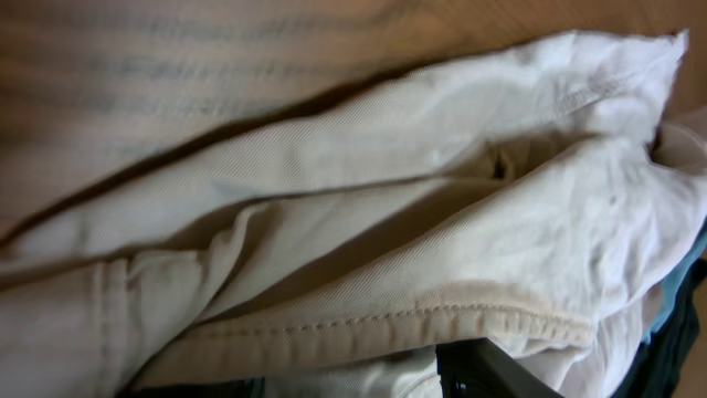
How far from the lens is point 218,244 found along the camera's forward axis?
0.277ft

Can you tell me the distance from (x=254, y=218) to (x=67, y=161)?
3.9 centimetres

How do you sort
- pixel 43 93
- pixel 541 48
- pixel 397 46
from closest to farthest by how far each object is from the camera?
pixel 43 93 → pixel 397 46 → pixel 541 48

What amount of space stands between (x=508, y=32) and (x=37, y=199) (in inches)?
6.32

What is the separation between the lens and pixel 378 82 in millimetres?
109

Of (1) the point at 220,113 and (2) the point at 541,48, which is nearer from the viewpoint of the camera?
(1) the point at 220,113

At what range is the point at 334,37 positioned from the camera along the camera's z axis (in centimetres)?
9.4

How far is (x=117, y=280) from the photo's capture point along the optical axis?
0.072m

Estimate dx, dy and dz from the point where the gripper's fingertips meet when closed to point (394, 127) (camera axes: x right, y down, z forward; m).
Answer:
(0.013, -0.056, 0.016)

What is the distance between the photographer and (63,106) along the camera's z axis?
0.207ft

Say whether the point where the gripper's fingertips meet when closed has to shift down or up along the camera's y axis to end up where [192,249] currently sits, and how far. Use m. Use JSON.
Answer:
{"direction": "up", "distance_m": 0.022}

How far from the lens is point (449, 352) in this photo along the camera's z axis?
0.278ft

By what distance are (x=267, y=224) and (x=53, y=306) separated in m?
0.044

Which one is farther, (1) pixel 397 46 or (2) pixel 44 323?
(1) pixel 397 46

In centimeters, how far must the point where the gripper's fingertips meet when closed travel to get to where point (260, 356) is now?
2.6

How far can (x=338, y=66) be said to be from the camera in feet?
0.321

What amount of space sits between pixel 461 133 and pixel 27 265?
0.416 ft

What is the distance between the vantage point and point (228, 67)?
79mm

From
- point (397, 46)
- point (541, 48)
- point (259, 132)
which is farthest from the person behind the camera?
point (541, 48)

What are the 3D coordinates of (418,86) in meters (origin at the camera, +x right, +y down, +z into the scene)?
(0.020, -0.036, 0.113)

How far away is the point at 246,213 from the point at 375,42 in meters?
0.061

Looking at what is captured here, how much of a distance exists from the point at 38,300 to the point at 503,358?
8.7 centimetres

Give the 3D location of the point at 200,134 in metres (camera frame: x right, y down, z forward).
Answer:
(-0.034, -0.015, 0.079)

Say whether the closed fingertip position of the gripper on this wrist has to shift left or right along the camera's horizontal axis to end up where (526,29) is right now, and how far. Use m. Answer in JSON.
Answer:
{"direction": "right", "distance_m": 0.075}

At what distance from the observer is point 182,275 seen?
7.8cm

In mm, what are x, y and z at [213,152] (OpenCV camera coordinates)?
(-32, -11, 80)
